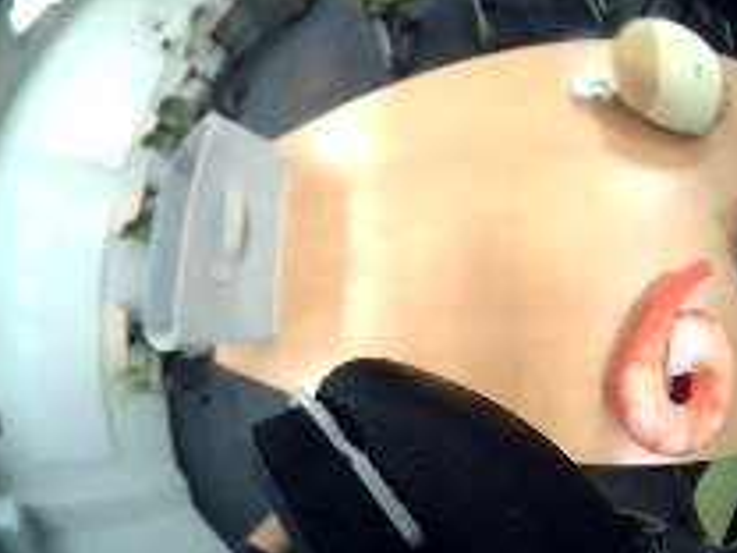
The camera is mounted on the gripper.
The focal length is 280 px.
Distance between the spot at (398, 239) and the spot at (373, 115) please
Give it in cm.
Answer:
19.7 cm
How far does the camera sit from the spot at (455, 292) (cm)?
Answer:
29.0 cm
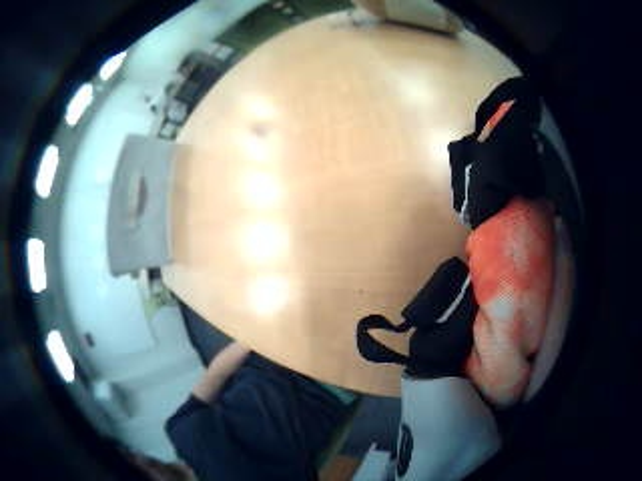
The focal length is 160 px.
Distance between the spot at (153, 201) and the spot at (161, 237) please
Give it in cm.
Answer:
8.6 cm
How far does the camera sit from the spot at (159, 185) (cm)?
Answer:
29.6 cm
